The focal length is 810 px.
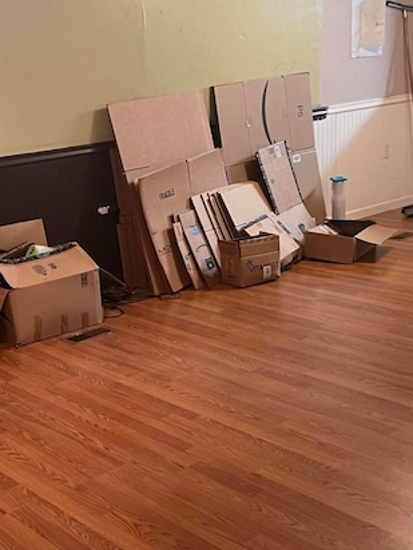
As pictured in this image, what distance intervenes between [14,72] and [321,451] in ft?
8.99

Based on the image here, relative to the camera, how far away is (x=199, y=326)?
4400mm

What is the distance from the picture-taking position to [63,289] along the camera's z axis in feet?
14.1

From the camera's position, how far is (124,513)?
262 centimetres

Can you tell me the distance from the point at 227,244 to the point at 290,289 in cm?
47

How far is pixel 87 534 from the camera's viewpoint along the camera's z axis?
2.50 metres

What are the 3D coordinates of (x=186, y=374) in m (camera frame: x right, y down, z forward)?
(-0.10, 0.46, 3.75)

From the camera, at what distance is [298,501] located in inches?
105

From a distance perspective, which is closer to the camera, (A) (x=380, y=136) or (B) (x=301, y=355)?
(B) (x=301, y=355)

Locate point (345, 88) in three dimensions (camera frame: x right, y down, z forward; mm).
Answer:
(1091, -1480, 6624)

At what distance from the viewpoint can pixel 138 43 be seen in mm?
5046

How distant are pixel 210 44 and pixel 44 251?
1969 millimetres

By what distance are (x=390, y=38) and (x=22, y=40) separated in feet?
12.0

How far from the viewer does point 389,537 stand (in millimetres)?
2490

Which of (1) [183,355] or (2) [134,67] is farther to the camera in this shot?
(2) [134,67]

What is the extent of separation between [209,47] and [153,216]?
4.40 feet

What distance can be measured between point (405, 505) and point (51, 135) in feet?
9.80

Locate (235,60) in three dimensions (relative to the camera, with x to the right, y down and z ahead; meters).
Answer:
(0.19, -1.47, 5.65)

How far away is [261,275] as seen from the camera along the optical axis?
5.10 meters

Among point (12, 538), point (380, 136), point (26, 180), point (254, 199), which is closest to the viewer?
point (12, 538)

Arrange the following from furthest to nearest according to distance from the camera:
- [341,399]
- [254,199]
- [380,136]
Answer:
[380,136], [254,199], [341,399]

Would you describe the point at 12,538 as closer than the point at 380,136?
Yes

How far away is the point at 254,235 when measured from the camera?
5231 millimetres
